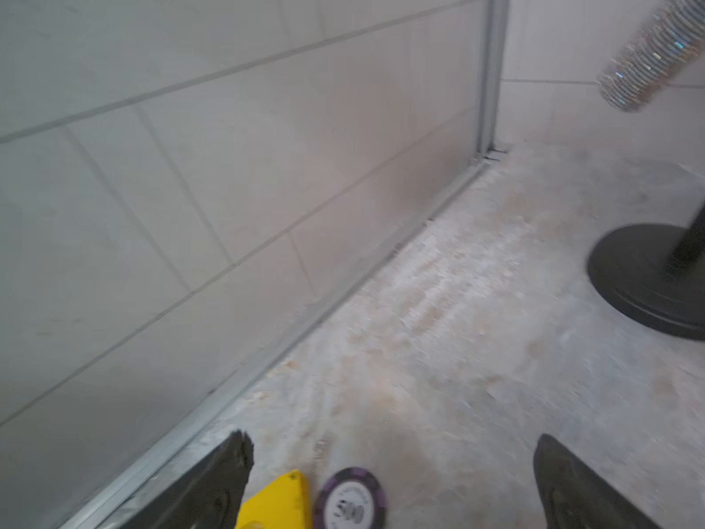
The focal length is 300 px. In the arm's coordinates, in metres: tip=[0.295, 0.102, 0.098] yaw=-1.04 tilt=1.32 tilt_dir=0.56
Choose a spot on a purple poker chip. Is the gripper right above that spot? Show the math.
Purple poker chip: pixel (352, 502)
Spot straight below the gripper: (413, 512)
Offset right in the picture ≈ -0.032 m
Offset up in the picture ≈ 0.005 m
Picture right, in the arm's axes = (cos(yaw), sin(yaw)) = (cos(-1.04), sin(-1.04)) = (0.506, -0.862)
Picture up, in the arm's axes = (-sin(yaw), cos(yaw)) = (0.862, 0.506)
Move = offset right × picture right + offset up × picture up = -0.032 × (0.506, -0.862) + 0.005 × (0.862, 0.506) = (-0.012, 0.030) m
Goal = tip + move = (0.295, 0.102) + (-0.012, 0.030) = (0.283, 0.132) m
Length of the move = √((-0.012)² + 0.030²) = 0.032 m
Lined up (within 0.02 m)? 0.032 ≥ 0.02, so no
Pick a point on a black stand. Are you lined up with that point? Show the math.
Black stand: pixel (680, 283)
Spot straight below the gripper: (413, 512)
Offset right in the picture ≈ 0.215 m
Offset up in the picture ≈ 0.128 m
Picture right, in the arm's axes = (cos(yaw), sin(yaw)) = (cos(-1.04), sin(-1.04)) = (0.506, -0.862)
Picture up, in the arm's axes = (-sin(yaw), cos(yaw)) = (0.862, 0.506)
Move = offset right × picture right + offset up × picture up = 0.215 × (0.506, -0.862) + 0.128 × (0.862, 0.506) = (0.219, -0.121) m
Goal = tip + move = (0.295, 0.102) + (0.219, -0.121) = (0.514, -0.019) m
Length of the move = √(0.219² + (-0.121)²) = 0.250 m
Lined up (within 0.02 m)? 0.250 ≥ 0.02, so no
